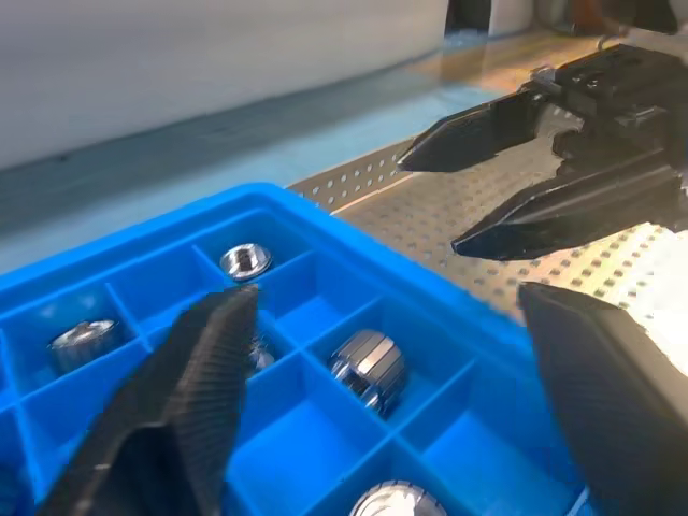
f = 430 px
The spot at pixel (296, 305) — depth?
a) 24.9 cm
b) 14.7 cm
a
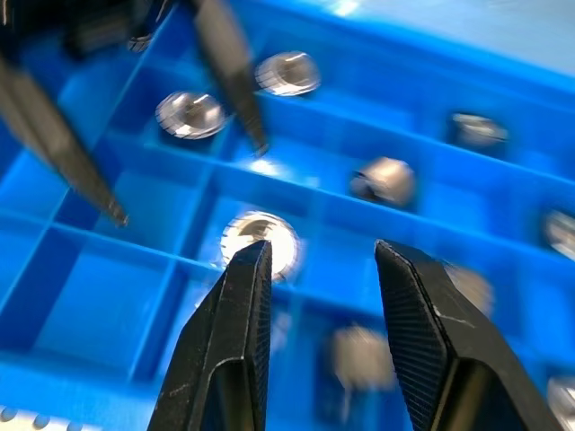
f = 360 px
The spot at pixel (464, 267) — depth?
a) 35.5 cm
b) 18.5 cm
b
